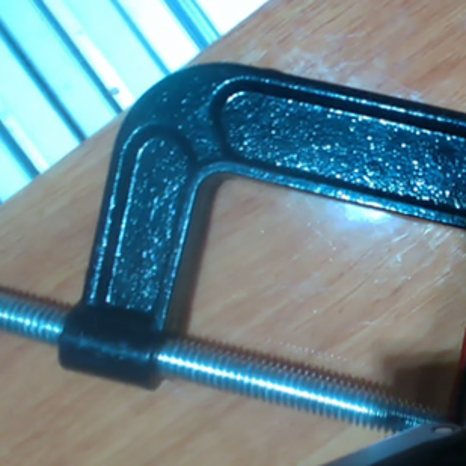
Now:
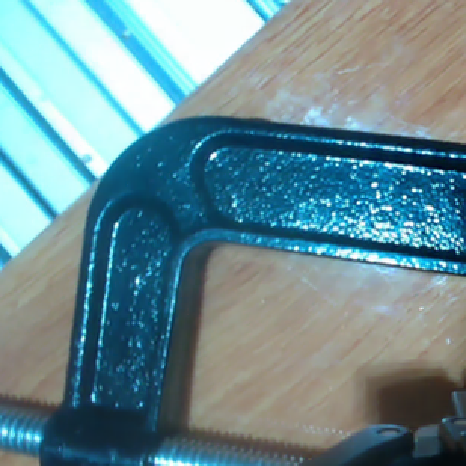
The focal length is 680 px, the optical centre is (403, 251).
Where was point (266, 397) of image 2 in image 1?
[258, 314]
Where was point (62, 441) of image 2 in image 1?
[80, 331]
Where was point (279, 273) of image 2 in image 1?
[280, 207]
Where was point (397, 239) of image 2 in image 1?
[385, 186]
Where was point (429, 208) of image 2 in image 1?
[414, 163]
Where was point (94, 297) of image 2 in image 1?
[115, 212]
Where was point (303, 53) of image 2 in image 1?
[317, 15]
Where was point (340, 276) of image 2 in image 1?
[332, 215]
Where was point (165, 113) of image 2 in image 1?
[189, 57]
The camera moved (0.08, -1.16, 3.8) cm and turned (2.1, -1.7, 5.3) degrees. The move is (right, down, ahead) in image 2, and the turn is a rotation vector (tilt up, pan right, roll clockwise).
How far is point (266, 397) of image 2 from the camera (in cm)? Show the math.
Same point in image 1: (258, 314)
Lens distortion: small
Corrected for the turn = (258, 314) rotated by (-2.1, 1.7, -5.3) degrees = (286, 351)
Disparity in y = 351 - 397 = -46 px
Pixels from centre = 351 - 251 = 100 px
Depth = (focal length * move down - pixels from centre * move ahead) / disparity = (680 * (-1.16) - 100 * 3.8) / (-46) = (-788.8 - 380) / (-46) = -1168.8 / (-46) = 25.4 cm
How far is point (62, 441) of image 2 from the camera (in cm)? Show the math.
Same point in image 1: (80, 331)
Lens distortion: small
Corrected for the turn = (80, 331) rotated by (-2.1, 1.7, -5.3) degrees = (112, 384)
Disparity in y = 384 - 441 = -57 px
Pixels from centre = 384 - 251 = 133 px
Depth = (focal length * move down - pixels from centre * move ahead) / disparity = (680 * (-1.16) - 133 * 3.8) / (-57) = (-788.8 - 505.4) / (-57) = -1294.2 / (-57) = 22.7 cm
